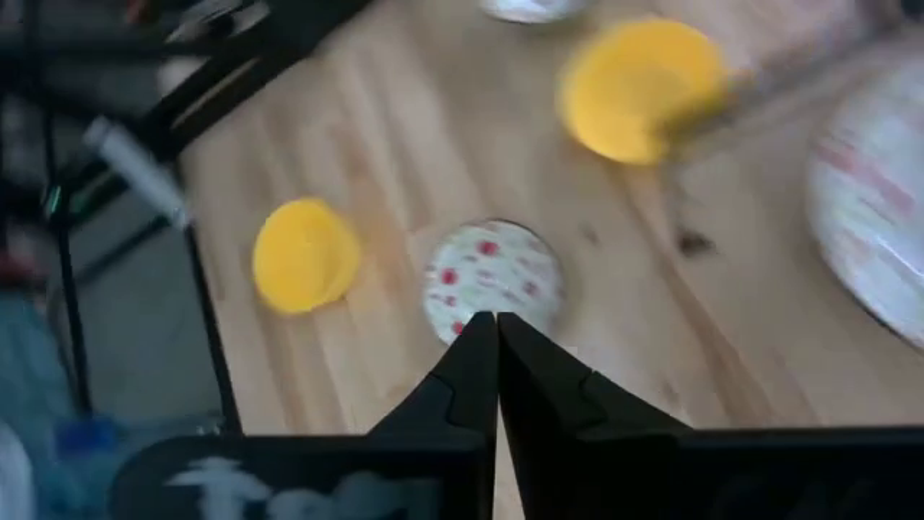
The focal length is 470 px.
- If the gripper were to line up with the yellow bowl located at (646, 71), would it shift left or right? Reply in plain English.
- Relative to my fingers, the yellow bowl located at (646, 71) is on my right.
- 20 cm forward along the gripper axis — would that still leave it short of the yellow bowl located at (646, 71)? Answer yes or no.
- yes
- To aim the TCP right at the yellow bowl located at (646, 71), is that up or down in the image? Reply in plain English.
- As shown by the wrist cam, the gripper reaches the yellow bowl located at (646, 71) in aim by moving up.
